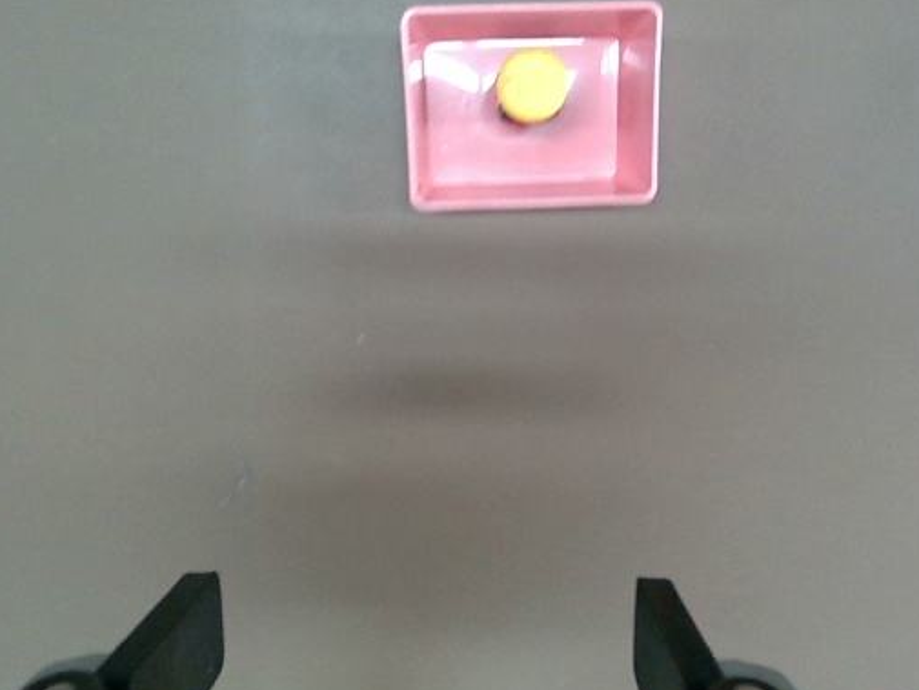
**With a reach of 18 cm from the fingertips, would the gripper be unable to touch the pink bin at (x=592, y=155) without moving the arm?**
Yes.

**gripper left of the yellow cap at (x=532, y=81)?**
Yes.

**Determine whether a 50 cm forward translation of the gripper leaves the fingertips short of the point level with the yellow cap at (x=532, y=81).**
No.

